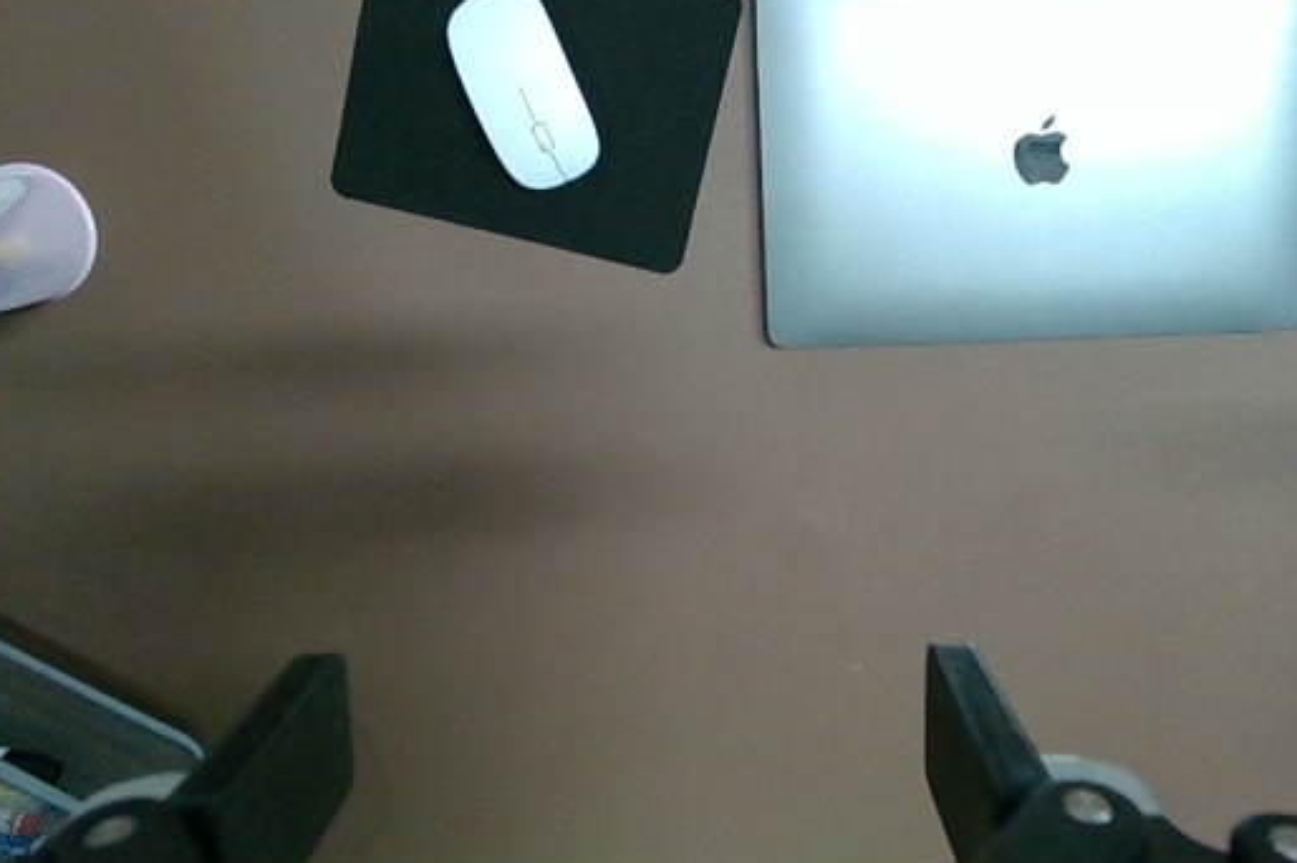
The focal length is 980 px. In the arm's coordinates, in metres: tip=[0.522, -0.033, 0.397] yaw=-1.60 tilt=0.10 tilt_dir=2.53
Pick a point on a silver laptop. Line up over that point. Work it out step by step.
Silver laptop: at (1018, 145)
Where the gripper would land: (723, 291)
Offset right in the picture ≈ 0.162 m
Offset up in the picture ≈ 0.080 m
Picture right, in the arm's axes = (cos(yaw), sin(yaw)) = (cos(-1.60), sin(-1.60)) = (-0.029, -1.000)
Picture up, in the arm's axes = (-sin(yaw), cos(yaw)) = (1.000, -0.029)
Move = offset right · picture right + offset up · picture up = 0.162 · (-0.029, -1.000) + 0.080 · (1.000, -0.029) = (0.075, -0.164) m
New position = tip + move = (0.522, -0.033) + (0.075, -0.164) = (0.597, -0.197) m
Distance to move = √(0.075² + (-0.164)²) = 0.180 m
Lined up before moving (within 0.02 m)? 0.180 ≥ 0.02, so no
